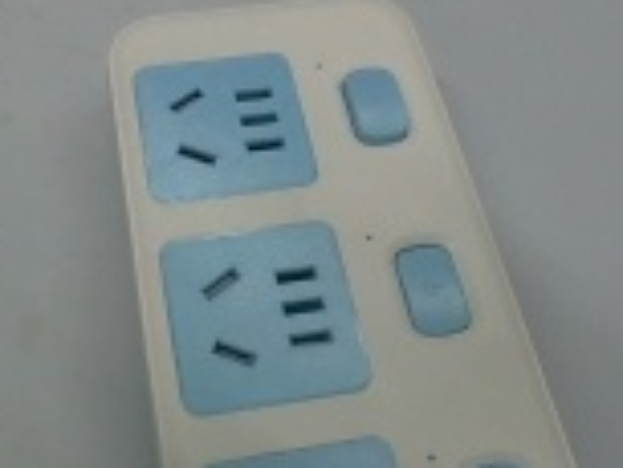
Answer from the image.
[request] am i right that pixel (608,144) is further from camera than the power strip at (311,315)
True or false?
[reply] true
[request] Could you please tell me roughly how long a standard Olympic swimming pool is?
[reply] A standard Olympic swimming pool is 50 metres long.
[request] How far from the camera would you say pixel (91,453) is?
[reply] Roughly 178 millimetres.
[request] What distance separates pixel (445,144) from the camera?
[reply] About 188 millimetres from the camera.
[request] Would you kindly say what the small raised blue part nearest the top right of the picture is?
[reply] It is a blue switch.
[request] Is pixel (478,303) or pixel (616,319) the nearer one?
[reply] It's pixel (478,303).
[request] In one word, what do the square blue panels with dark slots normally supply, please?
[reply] Electricity
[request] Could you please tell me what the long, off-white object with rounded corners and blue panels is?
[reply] It is a power strip.
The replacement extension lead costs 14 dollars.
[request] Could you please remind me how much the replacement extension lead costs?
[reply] It costs 14 dollars.
